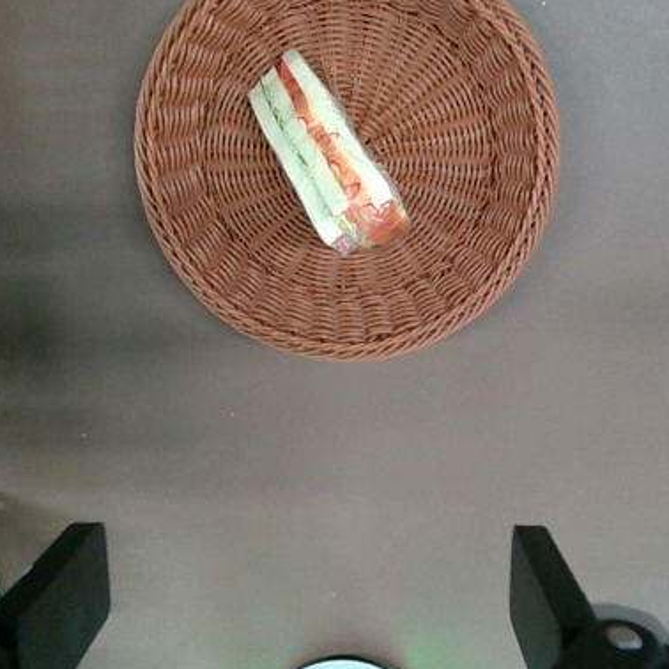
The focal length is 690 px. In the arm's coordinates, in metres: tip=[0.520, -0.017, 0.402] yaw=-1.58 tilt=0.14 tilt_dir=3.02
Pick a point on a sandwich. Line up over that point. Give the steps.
Sandwich: pixel (326, 153)
Spot straight below the gripper: (355, 228)
Gap right in the image ≈ -0.016 m
Gap up in the image ≈ 0.066 m
Image right, in the arm's axes = (cos(yaw), sin(yaw)) = (cos(-1.58), sin(-1.58)) = (-0.009, -1.000)
Image up, in the arm's axes = (-sin(yaw), cos(yaw)) = (1.000, -0.009)
Move = gap right × image right + gap up × image up = -0.016 × (-0.009, -1.000) + 0.066 × (1.000, -0.009) = (0.066, 0.015) m
Goal = tip + move = (0.520, -0.017) + (0.066, 0.015) = (0.586, -0.002) m
Distance to move = √(0.066² + 0.015²) = 0.068 m
Lined up already (within 0.02 m)? 0.068 ≥ 0.02, so no
